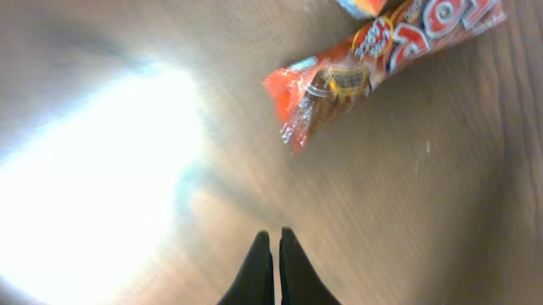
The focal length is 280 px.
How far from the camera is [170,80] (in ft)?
0.570

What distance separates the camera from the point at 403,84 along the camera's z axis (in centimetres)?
19.9

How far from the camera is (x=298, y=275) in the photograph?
0.065 metres

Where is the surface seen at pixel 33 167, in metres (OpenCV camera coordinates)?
(-0.152, 0.010, 0.176)

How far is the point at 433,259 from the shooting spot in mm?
257

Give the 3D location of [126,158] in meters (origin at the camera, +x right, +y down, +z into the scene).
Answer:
(-0.095, 0.004, 0.184)

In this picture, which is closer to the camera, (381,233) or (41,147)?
(41,147)

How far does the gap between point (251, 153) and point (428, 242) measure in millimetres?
186

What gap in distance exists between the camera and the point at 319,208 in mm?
219

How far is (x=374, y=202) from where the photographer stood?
22.6 centimetres

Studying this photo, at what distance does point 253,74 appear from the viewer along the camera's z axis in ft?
0.591

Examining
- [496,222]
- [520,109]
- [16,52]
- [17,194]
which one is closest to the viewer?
[16,52]

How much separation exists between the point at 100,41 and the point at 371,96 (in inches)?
7.03

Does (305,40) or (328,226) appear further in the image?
(328,226)

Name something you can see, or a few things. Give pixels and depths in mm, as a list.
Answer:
- red snack wrapper (383, 51): 169 mm

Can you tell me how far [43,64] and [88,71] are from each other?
24mm

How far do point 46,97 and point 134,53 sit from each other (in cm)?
6.0

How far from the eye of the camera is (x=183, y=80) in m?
0.175
